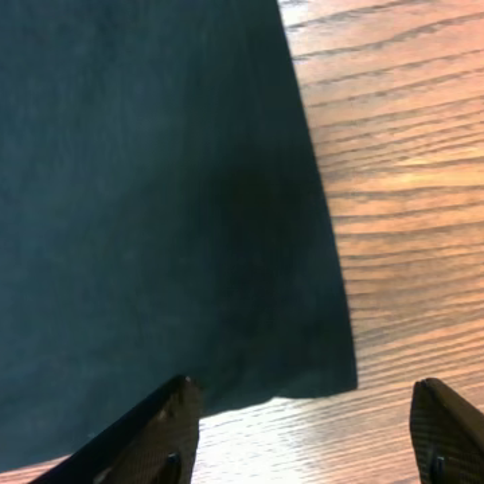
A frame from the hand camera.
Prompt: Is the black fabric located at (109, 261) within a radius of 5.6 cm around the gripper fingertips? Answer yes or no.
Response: No

